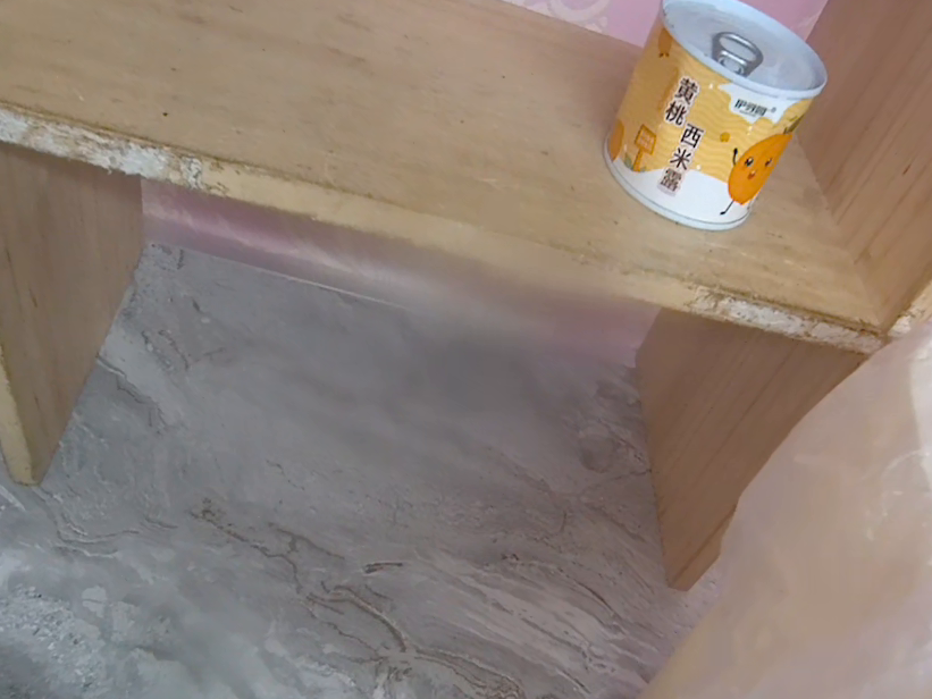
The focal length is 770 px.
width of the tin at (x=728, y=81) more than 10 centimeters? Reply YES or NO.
NO

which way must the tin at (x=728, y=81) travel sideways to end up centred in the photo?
left

